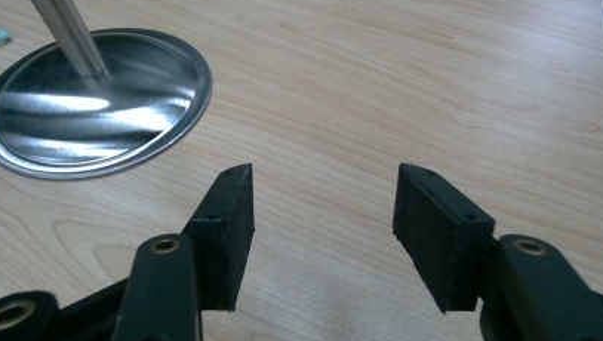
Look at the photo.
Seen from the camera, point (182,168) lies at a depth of 18.9 cm.
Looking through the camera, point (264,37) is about 26.6 cm away.
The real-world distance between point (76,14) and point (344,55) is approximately 18.2 cm.
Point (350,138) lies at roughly 20.9 cm from the camera.
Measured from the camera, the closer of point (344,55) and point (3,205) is point (3,205).
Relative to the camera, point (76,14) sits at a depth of 18.2 cm.
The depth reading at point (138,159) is 18.7 cm.
